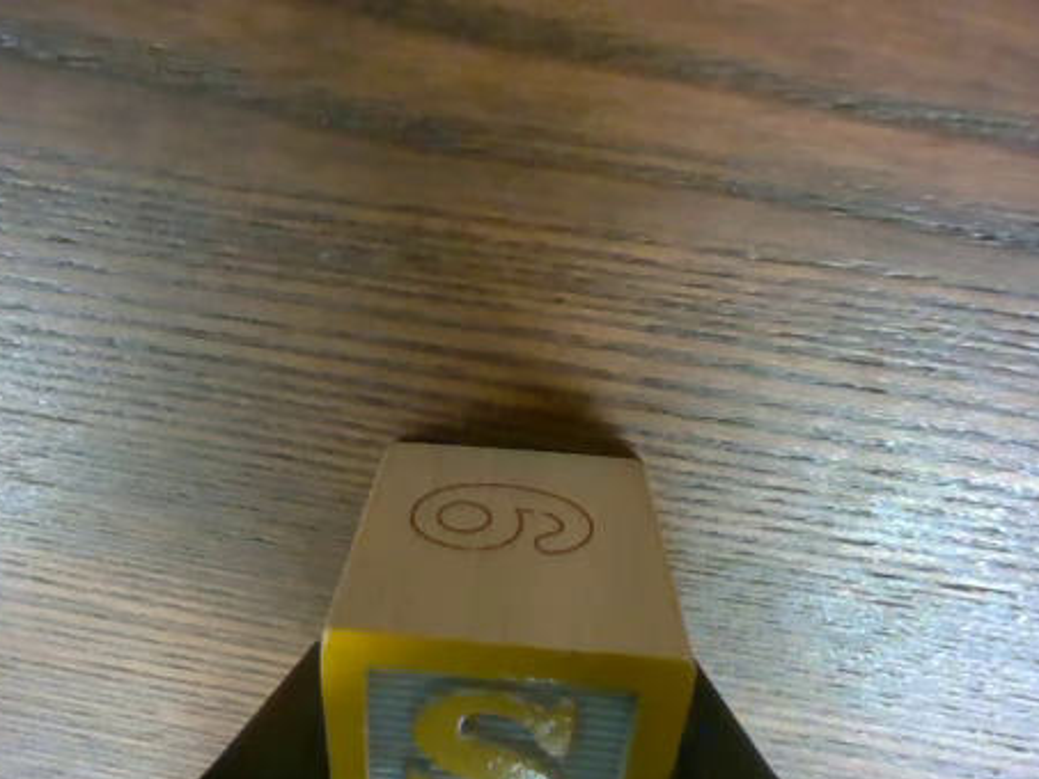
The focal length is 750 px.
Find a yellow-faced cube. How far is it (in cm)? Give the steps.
Position in the image: (510, 663)
Endpoints: (326, 634), (684, 634)
Span in pixels = 684 - 326 = 358 px
True span ≈ 3.1 cm
Distance = focal length * true span / span in pixels = 750 * 3.1 / 358 = 6.5 cm
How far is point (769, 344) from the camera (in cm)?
7.7
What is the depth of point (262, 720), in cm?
6.7
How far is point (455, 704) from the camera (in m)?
0.065
